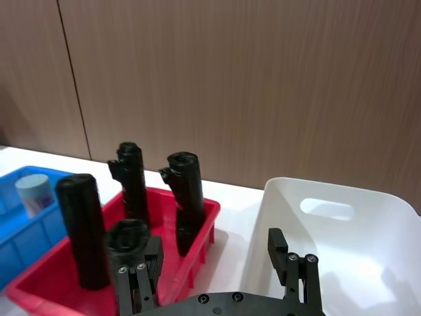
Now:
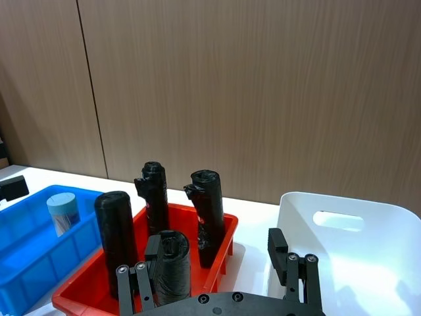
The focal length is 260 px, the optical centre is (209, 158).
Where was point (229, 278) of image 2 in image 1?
[209, 267]
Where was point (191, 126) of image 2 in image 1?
[176, 105]
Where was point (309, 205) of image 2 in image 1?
[297, 191]
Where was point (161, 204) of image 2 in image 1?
[138, 188]
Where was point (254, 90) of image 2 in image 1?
[243, 67]
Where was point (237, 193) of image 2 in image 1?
[222, 177]
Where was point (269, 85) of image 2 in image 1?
[259, 61]
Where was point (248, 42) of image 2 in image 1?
[237, 12]
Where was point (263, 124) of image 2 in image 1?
[252, 104]
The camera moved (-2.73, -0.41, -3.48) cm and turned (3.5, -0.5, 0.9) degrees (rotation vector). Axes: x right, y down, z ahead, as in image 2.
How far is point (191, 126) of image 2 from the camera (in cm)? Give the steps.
Same point in image 1: (176, 105)
Lens distortion: small
Without the rotation = (176, 105) rotated by (-3.5, 0.5, -0.9) degrees = (178, 122)
Parallax in x = 178 - 191 = -13 px
Pixels from centre = 178 - 209 = -31 px
Depth = (focal length * move right - pixels from centre * move ahead) / parallax = (260 * (-2.73) - (-31) * (-3.48)) / (-13) = (-709.8 - 107.88) / (-13) = -817.68 / (-13) = 62.9 cm
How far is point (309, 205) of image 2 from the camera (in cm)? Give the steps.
Same point in image 1: (297, 191)
Lens distortion: small
Without the rotation = (297, 191) rotated by (-3.5, 0.5, -0.9) degrees = (301, 206)
Parallax in x = 301 - 309 = -8 px, too small to triangulate
Estimated depth: about 44.0 cm
